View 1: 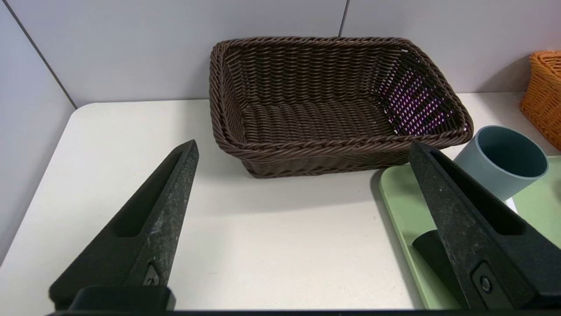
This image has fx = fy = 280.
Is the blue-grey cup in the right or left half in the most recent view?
right
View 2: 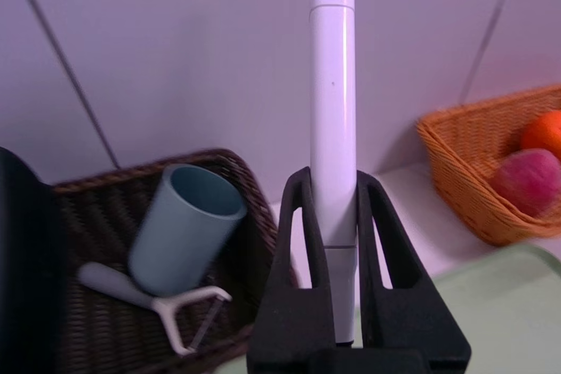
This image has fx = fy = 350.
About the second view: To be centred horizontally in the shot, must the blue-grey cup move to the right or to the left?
right
